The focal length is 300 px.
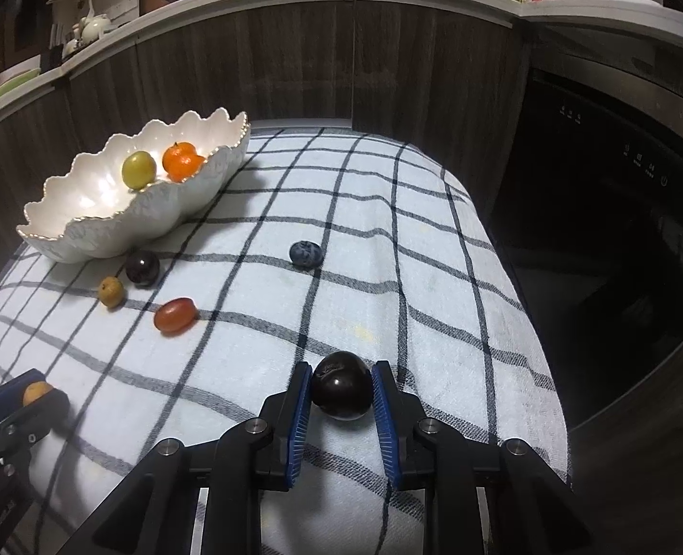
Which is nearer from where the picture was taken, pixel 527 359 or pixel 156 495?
pixel 156 495

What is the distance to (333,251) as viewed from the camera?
210mm

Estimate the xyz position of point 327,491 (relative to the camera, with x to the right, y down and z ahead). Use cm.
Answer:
(-0.6, 8.8, 10.0)

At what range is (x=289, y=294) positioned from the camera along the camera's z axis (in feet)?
0.60

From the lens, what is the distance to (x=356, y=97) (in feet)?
1.99

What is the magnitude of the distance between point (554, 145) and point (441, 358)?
533 mm

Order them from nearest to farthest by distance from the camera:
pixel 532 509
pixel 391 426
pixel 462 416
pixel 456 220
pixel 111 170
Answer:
pixel 532 509
pixel 391 426
pixel 462 416
pixel 456 220
pixel 111 170

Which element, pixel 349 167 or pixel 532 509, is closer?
pixel 532 509

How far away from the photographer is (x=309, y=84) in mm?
590

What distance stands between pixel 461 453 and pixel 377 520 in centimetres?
5.9

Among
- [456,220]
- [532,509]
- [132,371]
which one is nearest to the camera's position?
[532,509]

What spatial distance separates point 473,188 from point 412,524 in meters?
0.81

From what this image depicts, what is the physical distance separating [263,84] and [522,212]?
26.84 inches

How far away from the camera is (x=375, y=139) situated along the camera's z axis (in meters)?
0.38

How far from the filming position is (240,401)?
0.13m

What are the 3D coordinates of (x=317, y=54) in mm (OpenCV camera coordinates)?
(-54, -510, 533)

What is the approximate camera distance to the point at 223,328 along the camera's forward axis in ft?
0.54

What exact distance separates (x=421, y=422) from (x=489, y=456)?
22mm

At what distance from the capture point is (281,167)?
324 mm

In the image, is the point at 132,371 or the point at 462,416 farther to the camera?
the point at 132,371

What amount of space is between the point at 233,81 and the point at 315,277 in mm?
677

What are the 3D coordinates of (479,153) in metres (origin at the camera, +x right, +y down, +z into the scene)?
(0.353, -0.321, 0.658)

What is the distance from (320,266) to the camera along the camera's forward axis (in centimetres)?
20.0
